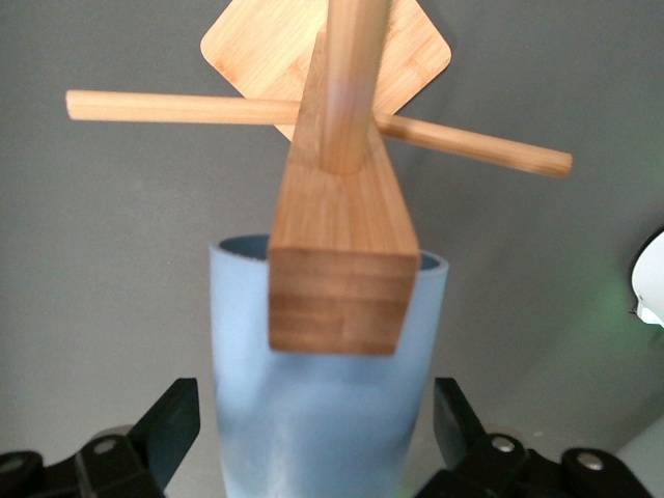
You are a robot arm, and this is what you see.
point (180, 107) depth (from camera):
14 cm
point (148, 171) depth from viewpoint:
42 cm
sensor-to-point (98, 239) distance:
46 cm
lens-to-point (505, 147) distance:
15 cm
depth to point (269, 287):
7 cm
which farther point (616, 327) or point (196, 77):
point (616, 327)
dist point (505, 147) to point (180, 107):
12 cm
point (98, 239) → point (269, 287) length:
47 cm
